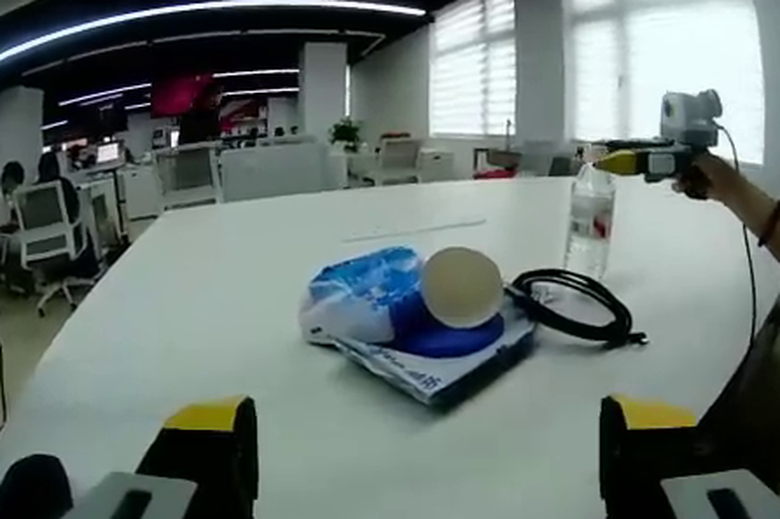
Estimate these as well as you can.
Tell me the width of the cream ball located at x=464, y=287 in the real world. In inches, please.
2.8in

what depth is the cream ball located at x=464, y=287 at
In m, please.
0.319m

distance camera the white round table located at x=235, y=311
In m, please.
0.370m

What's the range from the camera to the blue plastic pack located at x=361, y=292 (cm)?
29.7cm

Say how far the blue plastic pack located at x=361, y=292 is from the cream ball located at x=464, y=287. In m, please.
0.088m

